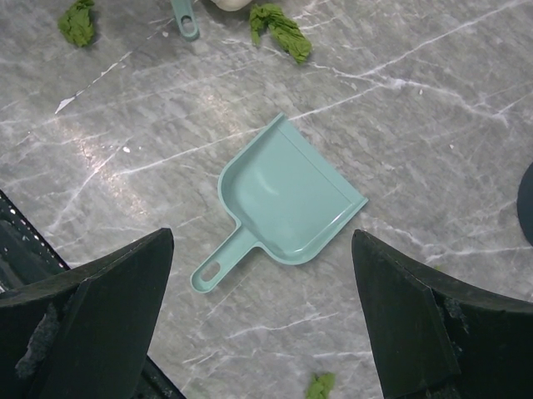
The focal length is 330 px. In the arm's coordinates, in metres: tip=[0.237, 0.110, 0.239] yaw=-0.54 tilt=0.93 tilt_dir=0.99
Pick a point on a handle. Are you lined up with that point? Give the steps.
Handle: at (241, 241)
Spot straight below the gripper: (257, 224)
Offset right in the image: about -0.017 m
Offset up in the image: about -0.017 m
Image right, in the arm's axes = (cos(yaw), sin(yaw)) = (cos(-0.54), sin(-0.54)) = (0.858, -0.514)
Image up, in the arm's axes = (-sin(yaw), cos(yaw)) = (0.514, 0.858)
Move = offset right * image right + offset up * image up = -0.017 * (0.858, -0.514) + (-0.017) * (0.514, 0.858) = (-0.023, -0.006) m
New position = tip + move = (0.237, 0.110) + (-0.023, -0.006) = (0.214, 0.104) m
Distance to move = sqrt((-0.023)^2 + (-0.006)^2) = 0.024 m
Lined up (within 0.02 m)? 0.024 >= 0.02, so no
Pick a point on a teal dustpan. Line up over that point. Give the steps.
Teal dustpan: at (289, 203)
Spot straight below the gripper: (257, 224)
Offset right in the image: about 0.037 m
Offset up in the image: about 0.026 m
Image right, in the arm's axes = (cos(yaw), sin(yaw)) = (cos(-0.54), sin(-0.54)) = (0.858, -0.514)
Image up, in the arm's axes = (-sin(yaw), cos(yaw)) = (0.514, 0.858)
Move = offset right * image right + offset up * image up = 0.037 * (0.858, -0.514) + 0.026 * (0.514, 0.858) = (0.045, 0.003) m
New position = tip + move = (0.237, 0.110) + (0.045, 0.003) = (0.282, 0.113) m
Distance to move = sqrt(0.045^2 + 0.003^2) = 0.045 m
Lined up before the move (within 0.02 m)? 0.045 >= 0.02, so no
